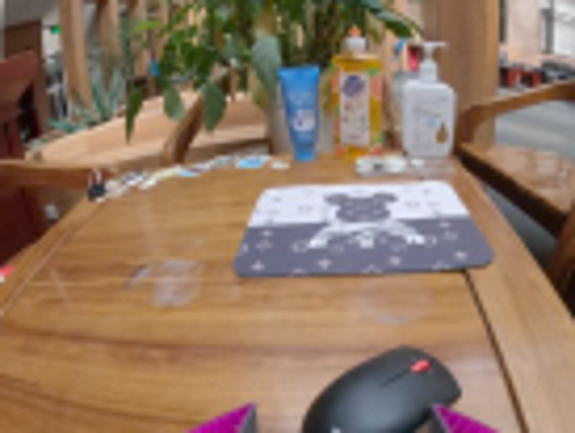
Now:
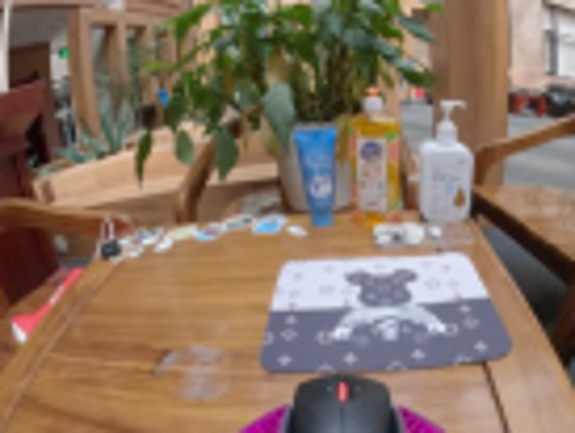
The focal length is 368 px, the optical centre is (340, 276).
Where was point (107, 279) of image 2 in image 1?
[90, 216]
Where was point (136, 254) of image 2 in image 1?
[121, 192]
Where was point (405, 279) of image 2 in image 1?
[384, 200]
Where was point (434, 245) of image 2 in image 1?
[415, 174]
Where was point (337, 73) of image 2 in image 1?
[325, 28]
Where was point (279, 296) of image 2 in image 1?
[257, 215]
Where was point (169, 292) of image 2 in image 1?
[150, 219]
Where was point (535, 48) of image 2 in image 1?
[530, 25]
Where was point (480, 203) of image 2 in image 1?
[470, 160]
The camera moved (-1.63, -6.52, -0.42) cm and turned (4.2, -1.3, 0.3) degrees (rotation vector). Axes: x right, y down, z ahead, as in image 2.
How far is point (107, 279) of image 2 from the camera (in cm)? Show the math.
Match in image 1: (90, 216)
Lens distortion: too large to triangulate
Depth by eye ~ 50.9 cm
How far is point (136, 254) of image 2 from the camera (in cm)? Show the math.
Match in image 1: (121, 192)
Lens distortion: too large to triangulate
Depth by eye ~ 57.3 cm
